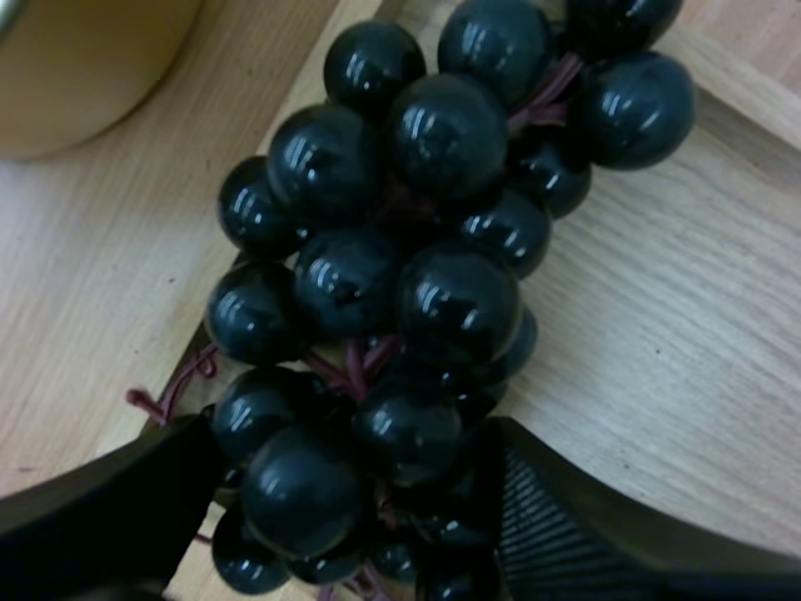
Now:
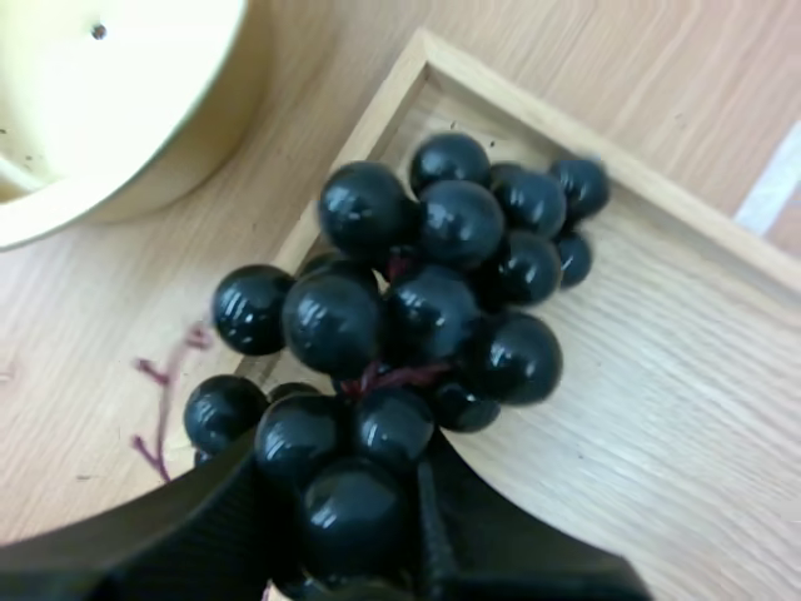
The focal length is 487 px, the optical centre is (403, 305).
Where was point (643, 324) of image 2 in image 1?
[726, 300]
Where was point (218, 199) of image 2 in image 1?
[161, 129]
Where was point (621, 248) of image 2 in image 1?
[703, 195]
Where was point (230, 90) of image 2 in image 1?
out of view
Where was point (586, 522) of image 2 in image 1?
hidden
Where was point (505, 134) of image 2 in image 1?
hidden
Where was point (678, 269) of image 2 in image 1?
[784, 225]
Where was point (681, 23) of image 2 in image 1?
out of view
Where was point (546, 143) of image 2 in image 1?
hidden
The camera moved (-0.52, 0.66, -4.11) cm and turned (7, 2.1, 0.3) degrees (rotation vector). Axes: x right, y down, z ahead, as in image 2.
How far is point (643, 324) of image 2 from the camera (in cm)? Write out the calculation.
Same point in image 1: (726, 300)
Lens distortion: small
With the camera's turn undone = (726, 300) rotated by (-7, -2.1, -0.3) degrees = (703, 358)
Disparity in x = 703 − 643 = 60 px
Pixels from centre = 703 − 403 = 300 px
Depth = (focal length × move right − pixels from centre × move ahead) ÷ disparity = (487 × (-0.52) − 300 × (-4.11)) ÷ 60 = (-253.24 − (-1233)) ÷ 60 = 979.76 ÷ 60 = 16.3 cm
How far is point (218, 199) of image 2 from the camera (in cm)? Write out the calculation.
Same point in image 1: (161, 129)
Lens distortion: small
With the camera's turn undone = (161, 129) rotated by (-7, -2.1, -0.3) degrees = (147, 192)
Disparity in x = 147 − 218 = -71 px
Pixels from centre = 147 − 403 = -256 px
Depth = (focal length × move right − pixels from centre × move ahead) ÷ disparity = (487 × (-0.52) − (-256) × (-4.11)) ÷ (-71) = (-253.24 − 1052.16) ÷ (-71) = -1305.4 ÷ (-71) = 18.4 cm
